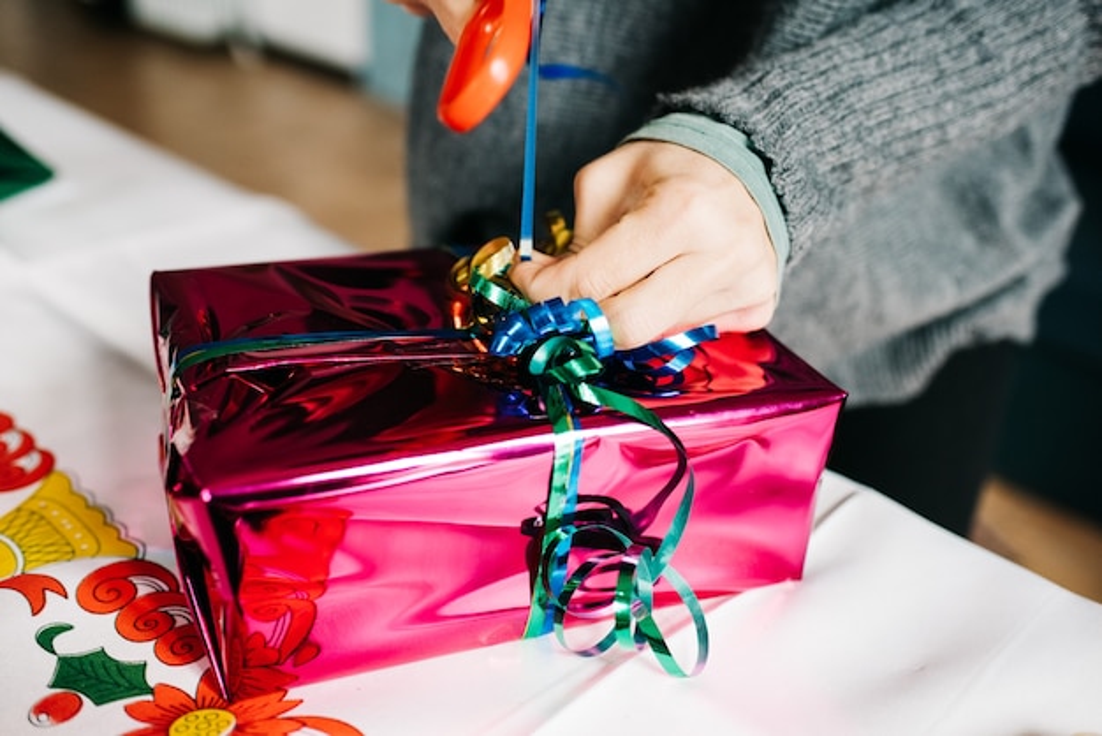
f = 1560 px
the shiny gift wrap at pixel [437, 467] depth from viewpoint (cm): 57.4
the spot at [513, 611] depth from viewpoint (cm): 62.1
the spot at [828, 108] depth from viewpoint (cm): 71.1
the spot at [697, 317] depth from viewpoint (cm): 65.0
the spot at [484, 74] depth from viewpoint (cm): 58.8
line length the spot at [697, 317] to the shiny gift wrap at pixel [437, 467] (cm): 14.0
